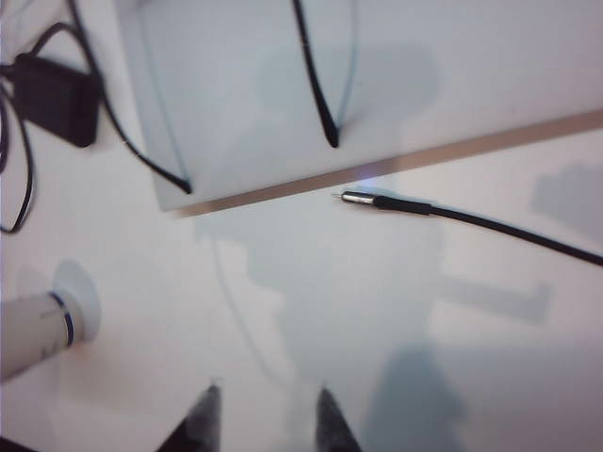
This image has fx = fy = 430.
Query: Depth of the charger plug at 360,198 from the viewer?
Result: 0.223 m
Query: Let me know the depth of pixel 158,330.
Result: 0.346 m
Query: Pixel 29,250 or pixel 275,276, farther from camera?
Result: pixel 29,250
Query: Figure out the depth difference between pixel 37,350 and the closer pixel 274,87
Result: 0.137 m
